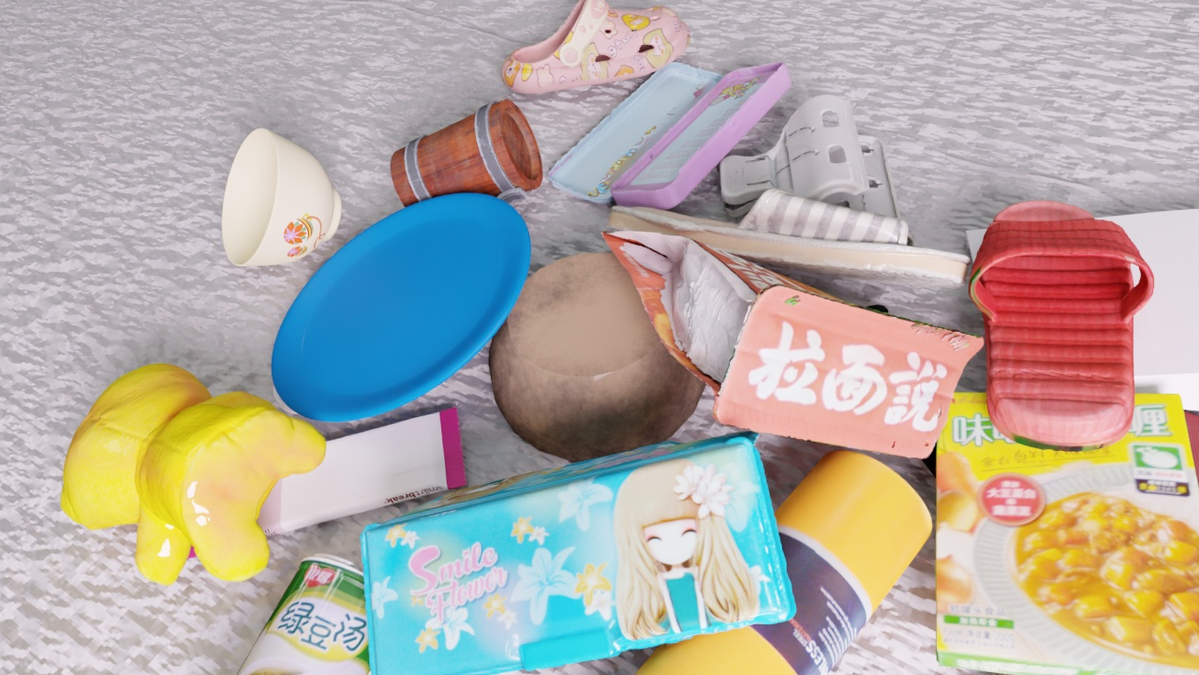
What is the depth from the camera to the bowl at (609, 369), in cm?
62.1
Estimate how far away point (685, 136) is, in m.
0.773
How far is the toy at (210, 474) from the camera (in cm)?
57.1
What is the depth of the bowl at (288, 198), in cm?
75.2
